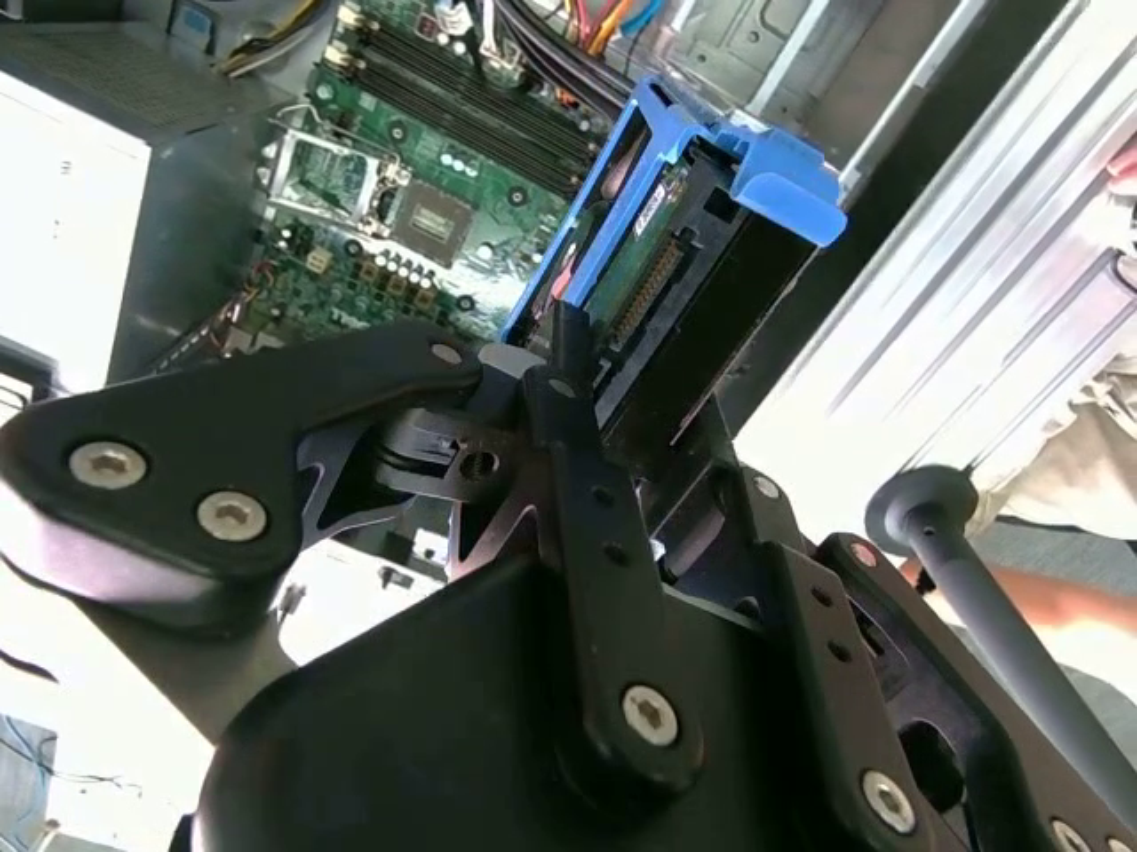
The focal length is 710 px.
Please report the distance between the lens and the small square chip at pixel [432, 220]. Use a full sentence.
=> Measured from the camera, the small square chip at pixel [432, 220] is 0.413 m away.
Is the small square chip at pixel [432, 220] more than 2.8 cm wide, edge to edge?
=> yes
